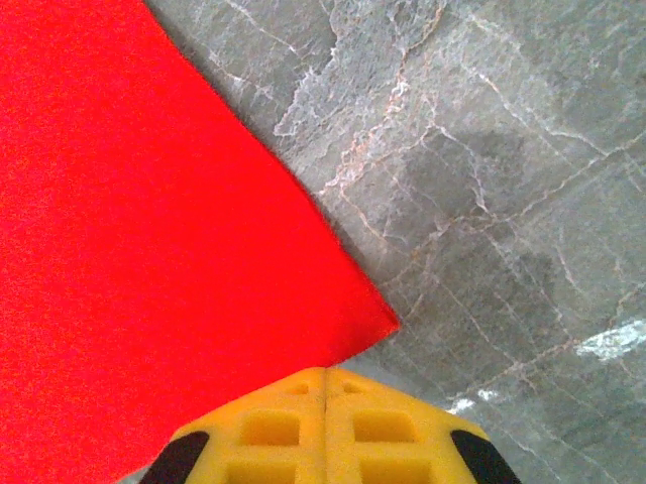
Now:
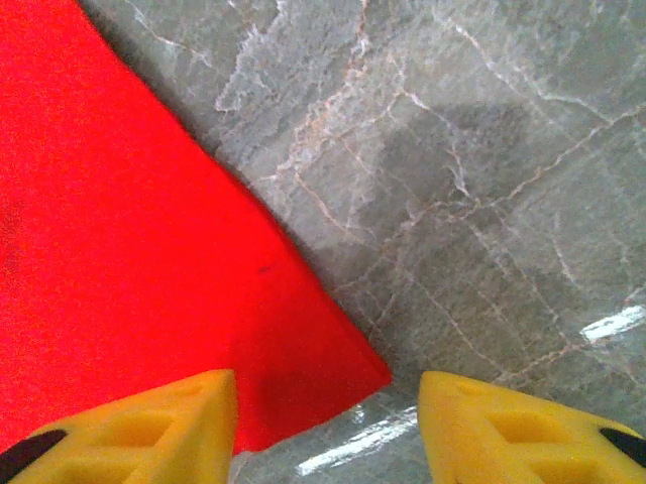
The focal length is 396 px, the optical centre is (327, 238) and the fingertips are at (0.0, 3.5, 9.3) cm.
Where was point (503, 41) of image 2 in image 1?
[517, 87]
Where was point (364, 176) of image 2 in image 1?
[400, 194]
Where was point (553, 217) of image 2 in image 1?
[558, 231]
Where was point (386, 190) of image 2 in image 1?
[417, 205]
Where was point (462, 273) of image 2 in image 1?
[481, 277]
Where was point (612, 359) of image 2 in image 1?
[608, 352]
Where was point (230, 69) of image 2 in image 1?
[288, 101]
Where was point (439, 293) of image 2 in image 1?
[461, 294]
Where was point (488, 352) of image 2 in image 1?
[501, 345]
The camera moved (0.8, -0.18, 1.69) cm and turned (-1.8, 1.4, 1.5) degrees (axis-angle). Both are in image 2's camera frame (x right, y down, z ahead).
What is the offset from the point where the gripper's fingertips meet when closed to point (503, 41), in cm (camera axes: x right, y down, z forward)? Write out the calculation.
Same point in image 1: (517, 87)
Lens distortion: small
Corrected for the turn = (517, 87) rotated by (1.8, -1.4, -1.5) degrees = (503, 70)
Parallax in y = 70 - 41 = 29 px
Pixels from centre = 70 - 238 = -168 px
Depth = (focal length × move down - pixels from centre × move ahead) / parallax = (396 × (-0.18) - (-168) × 1.69) / 29 = (-71.28 - (-283.92)) / 29 = 212.64 / 29 = 7.3 cm
Right of the camera = (x - centre x) × depth / focal length = (503 - 327) × 7.3 / 396 = 3.2 cm
Down from the camera = (y - centre y) × depth / focal length = (41 - 238) × 7.3 / 396 = -3.6 cm
Offset = (right, down, depth) - fingertips = (3.2, -3.6, 7.3) - (0.0, 3.5, 9.3) = (3.2, -7.1, -2.0) cm
Is that point where the fingertips would close? no
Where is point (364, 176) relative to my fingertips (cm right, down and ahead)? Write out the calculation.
Same point in image 1: (400, 194)
Lens distortion: small
Corrected for the turn = (400, 194) rotated by (1.8, -1.4, -1.5) degrees = (389, 180)
Parallax in x = 389 - 364 = 25 px
Pixels from centre = 389 - 327 = 62 px
Depth = (focal length × move right - pixels from centre × move ahead) / parallax = (396 × 0.8 - 62 × 1.69) / 25 = (316.8 - 104.78) / 25 = 212.02 / 25 = 8.5 cm
Right of the camera = (x - centre x) × depth / focal length = (364 - 327) × 8.5 / 396 = 0.8 cm
Down from the camera = (y - centre y) × depth / focal length = (176 - 238) × 8.5 / 396 = -1.3 cm
Offset = (right, down, depth) - fingertips = (0.8, -1.3, 8.5) - (0.0, 3.5, 9.3) = (0.8, -4.8, -0.8) cm
Is that point where the fingertips would close? no
